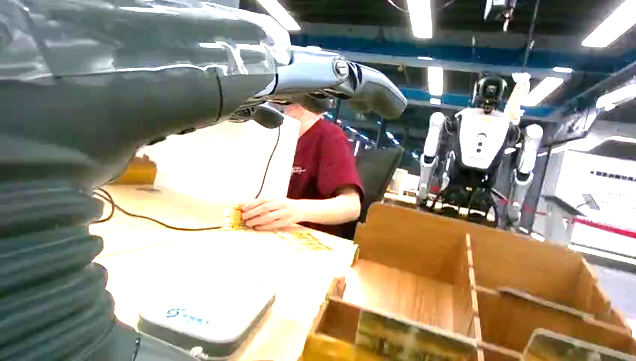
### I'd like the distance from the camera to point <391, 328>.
6.5 in.

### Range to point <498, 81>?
76.6 in.

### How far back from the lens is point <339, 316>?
8.0 in.

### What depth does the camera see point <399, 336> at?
6.5 in.

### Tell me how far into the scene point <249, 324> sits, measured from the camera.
10.9 in.

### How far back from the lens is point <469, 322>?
8.4 in.

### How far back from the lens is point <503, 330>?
9.0 in.

